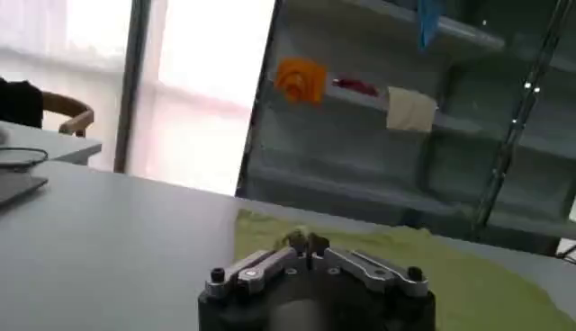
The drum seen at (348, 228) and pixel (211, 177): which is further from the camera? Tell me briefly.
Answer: I'd need a view that shows the drum, and this one doesn't.
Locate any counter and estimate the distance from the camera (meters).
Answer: (99, 243), 0.3 m
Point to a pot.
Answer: I don't see the pot anywhere in the frame.
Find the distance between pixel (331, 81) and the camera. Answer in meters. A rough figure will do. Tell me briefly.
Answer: From where the picture was taken, pixel (331, 81) is about 1.3 m away.
